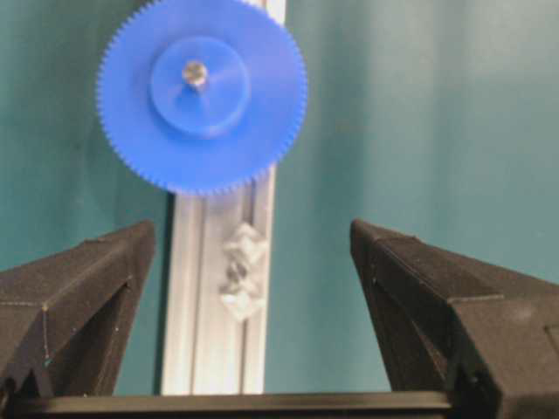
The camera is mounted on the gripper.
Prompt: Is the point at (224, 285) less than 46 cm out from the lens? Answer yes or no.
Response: yes

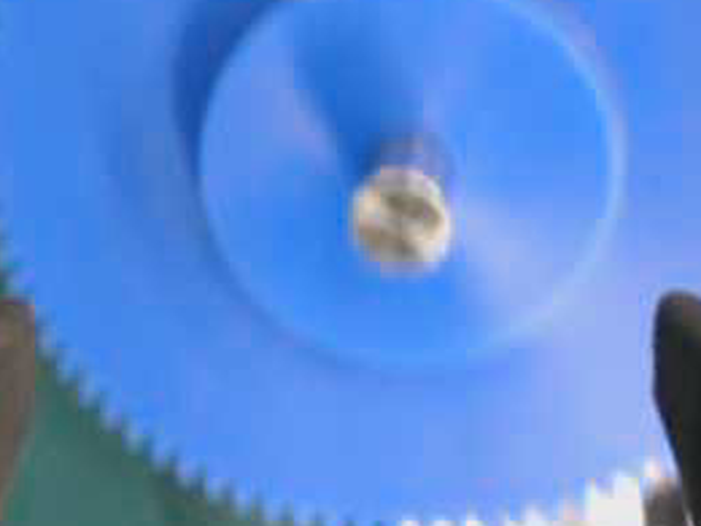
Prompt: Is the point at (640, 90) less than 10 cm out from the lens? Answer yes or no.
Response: no

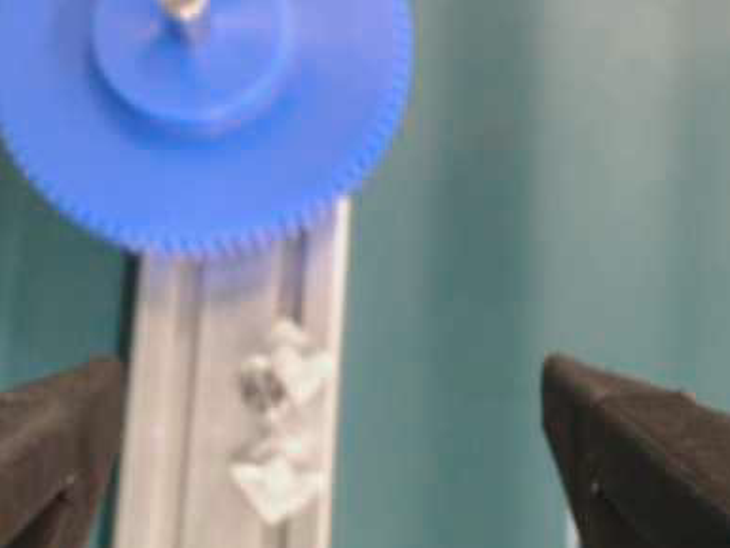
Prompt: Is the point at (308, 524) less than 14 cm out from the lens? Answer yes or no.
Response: no

